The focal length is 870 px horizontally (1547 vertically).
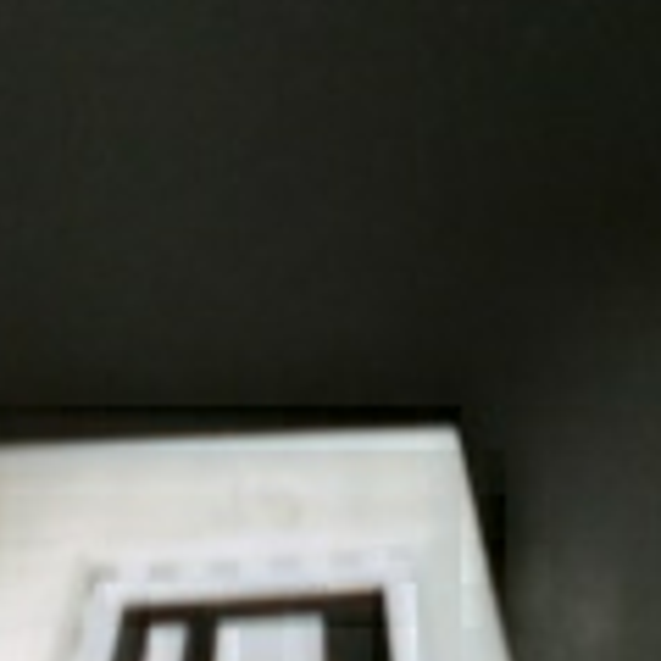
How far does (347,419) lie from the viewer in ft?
0.28

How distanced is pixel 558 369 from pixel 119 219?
0.04 m

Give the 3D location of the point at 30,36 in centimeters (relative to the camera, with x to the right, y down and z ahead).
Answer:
(-2.7, -1.5, 7.9)

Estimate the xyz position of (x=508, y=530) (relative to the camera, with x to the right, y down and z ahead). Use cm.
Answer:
(1.8, 1.2, 9.0)

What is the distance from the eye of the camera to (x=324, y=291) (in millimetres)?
84

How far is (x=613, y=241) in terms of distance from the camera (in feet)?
0.28

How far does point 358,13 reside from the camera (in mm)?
80

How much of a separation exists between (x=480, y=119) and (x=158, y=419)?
0.04 metres

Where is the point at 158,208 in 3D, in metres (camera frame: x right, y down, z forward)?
(-0.016, -0.006, 0.082)

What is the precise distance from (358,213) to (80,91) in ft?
0.09

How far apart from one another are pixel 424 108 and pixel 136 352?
1.20 inches

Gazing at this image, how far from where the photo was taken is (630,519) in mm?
90

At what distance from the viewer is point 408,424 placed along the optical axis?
0.285 ft

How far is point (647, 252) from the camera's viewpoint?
3.34 inches

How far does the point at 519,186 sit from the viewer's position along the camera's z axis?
0.08 meters

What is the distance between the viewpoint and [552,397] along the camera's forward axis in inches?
3.44

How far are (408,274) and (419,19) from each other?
0.53 inches
